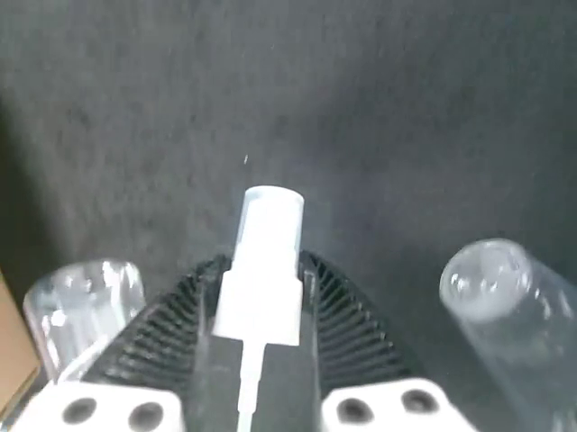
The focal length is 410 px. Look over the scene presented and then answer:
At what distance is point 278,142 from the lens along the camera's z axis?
0.525ft

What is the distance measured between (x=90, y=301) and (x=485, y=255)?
168mm

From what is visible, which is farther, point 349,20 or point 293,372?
point 293,372

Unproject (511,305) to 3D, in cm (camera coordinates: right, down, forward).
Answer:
(10.2, 4.2, 18.4)

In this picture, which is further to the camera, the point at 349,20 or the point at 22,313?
the point at 22,313

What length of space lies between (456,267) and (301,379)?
0.306 ft

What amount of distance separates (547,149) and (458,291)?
2.68 inches

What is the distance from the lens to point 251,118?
0.515 feet

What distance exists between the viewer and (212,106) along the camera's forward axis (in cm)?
15.6

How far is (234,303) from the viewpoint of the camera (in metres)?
0.112

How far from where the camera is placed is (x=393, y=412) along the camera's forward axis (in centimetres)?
7.5

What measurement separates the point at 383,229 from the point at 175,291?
0.095m

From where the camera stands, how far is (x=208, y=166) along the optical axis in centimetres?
16.5

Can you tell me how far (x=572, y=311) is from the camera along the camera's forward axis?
0.604 ft

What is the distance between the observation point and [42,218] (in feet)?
0.577

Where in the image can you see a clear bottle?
(86, 292)

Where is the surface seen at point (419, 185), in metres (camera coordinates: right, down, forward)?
(0.055, -0.010, 0.164)
